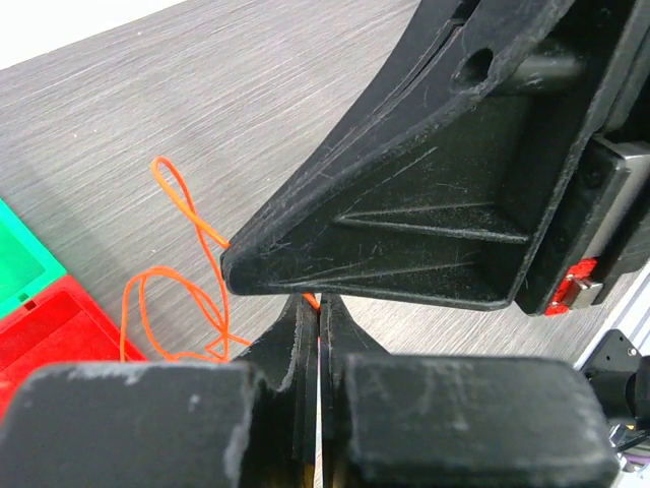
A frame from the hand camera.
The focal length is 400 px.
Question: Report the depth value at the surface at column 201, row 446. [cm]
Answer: 3.0 centimeters

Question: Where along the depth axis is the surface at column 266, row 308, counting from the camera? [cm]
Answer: 44.0 centimeters

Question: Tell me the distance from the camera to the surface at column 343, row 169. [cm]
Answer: 9.2 centimeters

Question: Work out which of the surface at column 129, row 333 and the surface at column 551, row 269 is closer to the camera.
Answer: The surface at column 551, row 269

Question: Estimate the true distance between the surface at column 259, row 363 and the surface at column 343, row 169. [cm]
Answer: 4.6 centimeters

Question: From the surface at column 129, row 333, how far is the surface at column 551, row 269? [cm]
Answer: 39.7 centimeters

